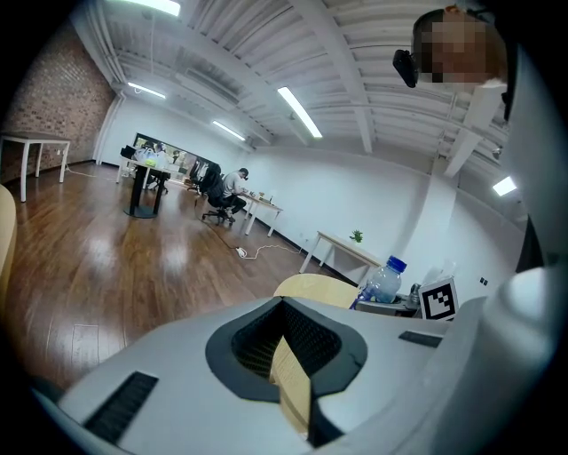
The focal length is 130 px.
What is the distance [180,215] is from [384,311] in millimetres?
2848

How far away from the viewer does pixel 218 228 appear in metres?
2.369

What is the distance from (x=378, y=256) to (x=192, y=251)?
117.61 inches

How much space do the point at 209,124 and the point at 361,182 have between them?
493.5cm

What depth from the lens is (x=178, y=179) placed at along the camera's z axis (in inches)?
168.48

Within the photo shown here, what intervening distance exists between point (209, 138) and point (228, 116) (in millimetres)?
1551

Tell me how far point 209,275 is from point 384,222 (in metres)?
2.875

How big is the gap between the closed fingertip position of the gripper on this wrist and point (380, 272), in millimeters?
223

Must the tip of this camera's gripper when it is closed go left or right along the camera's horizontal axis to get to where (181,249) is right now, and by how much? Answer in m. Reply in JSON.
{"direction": "left", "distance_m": 1.181}

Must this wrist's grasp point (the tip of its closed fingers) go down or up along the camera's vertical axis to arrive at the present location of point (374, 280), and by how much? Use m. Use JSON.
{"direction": "down", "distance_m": 0.050}

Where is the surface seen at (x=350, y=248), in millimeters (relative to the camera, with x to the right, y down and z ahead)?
(871, 263, 1644)

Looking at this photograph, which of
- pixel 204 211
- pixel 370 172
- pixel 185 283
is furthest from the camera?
pixel 204 211

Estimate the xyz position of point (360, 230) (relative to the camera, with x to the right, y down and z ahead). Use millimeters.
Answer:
(1533, 45, 2455)

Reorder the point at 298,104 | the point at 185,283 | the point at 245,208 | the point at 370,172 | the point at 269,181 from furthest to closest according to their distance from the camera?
the point at 245,208 → the point at 269,181 → the point at 370,172 → the point at 298,104 → the point at 185,283

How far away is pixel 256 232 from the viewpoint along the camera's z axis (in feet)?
10.273

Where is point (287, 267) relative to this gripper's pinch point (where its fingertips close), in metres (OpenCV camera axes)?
(0.065, 0.590, 2.018)

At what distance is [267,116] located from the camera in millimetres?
3053

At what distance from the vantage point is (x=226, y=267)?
143.1 cm

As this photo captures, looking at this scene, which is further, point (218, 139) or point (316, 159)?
point (218, 139)

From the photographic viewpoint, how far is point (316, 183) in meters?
3.138

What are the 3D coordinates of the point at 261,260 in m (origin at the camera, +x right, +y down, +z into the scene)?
(-0.330, 0.485, 1.958)

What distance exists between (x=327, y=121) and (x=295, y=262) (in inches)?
119.26

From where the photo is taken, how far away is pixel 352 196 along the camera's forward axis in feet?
8.499

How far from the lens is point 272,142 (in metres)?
4.240

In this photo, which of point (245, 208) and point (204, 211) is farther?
point (245, 208)

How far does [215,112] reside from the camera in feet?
10.335

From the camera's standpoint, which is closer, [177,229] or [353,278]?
[177,229]
